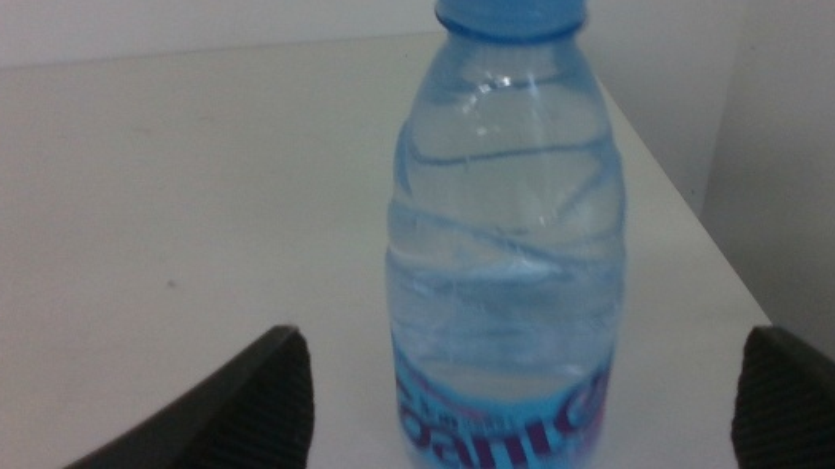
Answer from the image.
how should the end effector move to reach the blue label at (497,418), relative to itself
Estimate: 0.2 inches left, 2.0 inches down and 2.1 inches forward.
